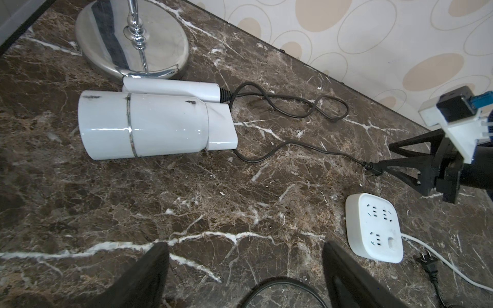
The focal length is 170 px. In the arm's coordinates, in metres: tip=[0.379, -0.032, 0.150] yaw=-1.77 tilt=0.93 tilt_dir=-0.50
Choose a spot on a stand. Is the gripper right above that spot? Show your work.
Stand: pixel (133, 40)
Going straight down, the gripper lands at: (202, 240)
Error right in the image ≈ -0.125 m
Error up in the image ≈ 0.244 m
Image right, in the arm's axes = (cos(yaw), sin(yaw)) = (cos(-1.77), sin(-1.77)) = (-0.198, -0.980)
Image up, in the arm's axes = (-sin(yaw), cos(yaw)) = (0.980, -0.198)
Move = error right × image right + error up × image up = -0.125 × (-0.198, -0.980) + 0.244 × (0.980, -0.198) = (0.264, 0.074) m
New position = tip + move = (0.379, -0.032) + (0.264, 0.074) = (0.643, 0.042) m
Distance to move = √(0.264² + 0.074²) = 0.274 m
Lined up (within 0.02 m)? 0.274 ≥ 0.02, so no
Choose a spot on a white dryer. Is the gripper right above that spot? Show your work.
White dryer: pixel (149, 125)
Going straight down, the gripper lands at: (202, 240)
Error right in the image ≈ -0.073 m
Error up in the image ≈ 0.102 m
Image right, in the arm's axes = (cos(yaw), sin(yaw)) = (cos(-1.77), sin(-1.77)) = (-0.198, -0.980)
Image up, in the arm's axes = (-sin(yaw), cos(yaw)) = (0.980, -0.198)
Move = error right × image right + error up × image up = -0.073 × (-0.198, -0.980) + 0.102 × (0.980, -0.198) = (0.114, 0.051) m
New position = tip + move = (0.379, -0.032) + (0.114, 0.051) = (0.493, 0.019) m
Distance to move = √(0.114² + 0.051²) = 0.125 m
Lined up (within 0.02 m)? 0.125 ≥ 0.02, so no
